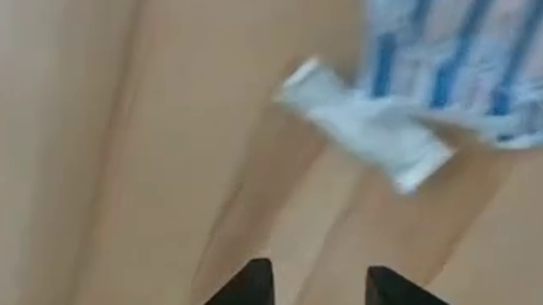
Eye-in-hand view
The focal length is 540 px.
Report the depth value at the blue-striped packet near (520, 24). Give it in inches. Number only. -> 6.4
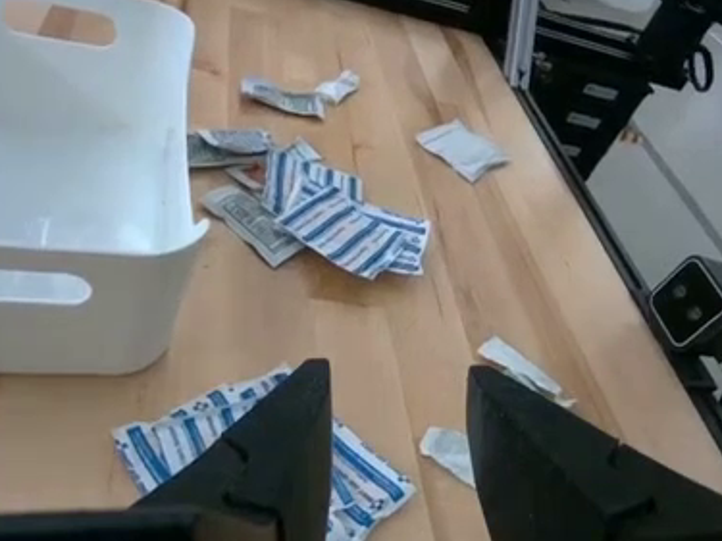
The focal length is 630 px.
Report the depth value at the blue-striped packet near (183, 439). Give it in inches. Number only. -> 9.8
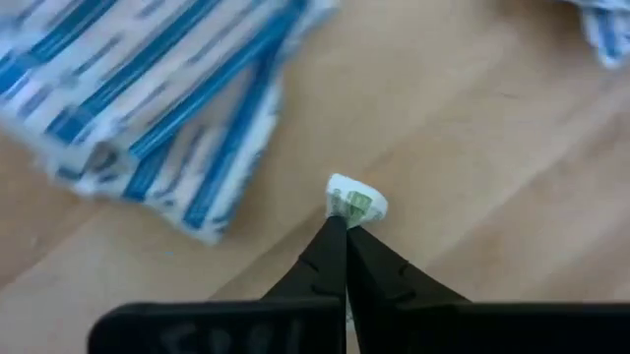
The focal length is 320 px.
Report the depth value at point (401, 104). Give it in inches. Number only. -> 4.1
